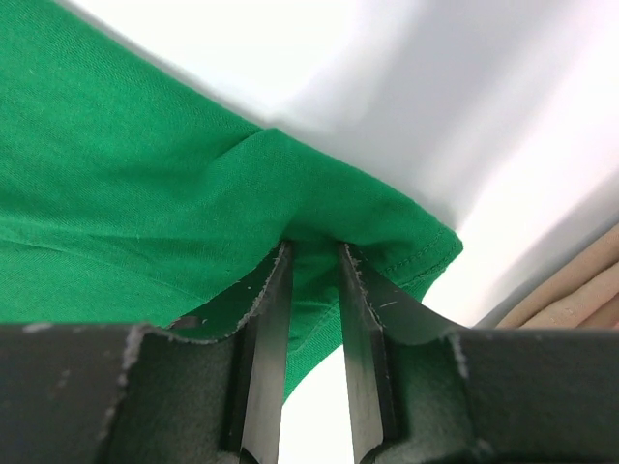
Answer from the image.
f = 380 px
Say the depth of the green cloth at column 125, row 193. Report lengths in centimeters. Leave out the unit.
13.4
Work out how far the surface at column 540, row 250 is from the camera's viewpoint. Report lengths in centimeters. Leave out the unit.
16.0
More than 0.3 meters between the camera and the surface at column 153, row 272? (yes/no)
No
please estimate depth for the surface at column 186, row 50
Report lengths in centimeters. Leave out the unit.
12.5
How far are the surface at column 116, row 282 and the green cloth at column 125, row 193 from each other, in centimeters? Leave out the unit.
4.0
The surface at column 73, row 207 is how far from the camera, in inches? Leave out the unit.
5.3
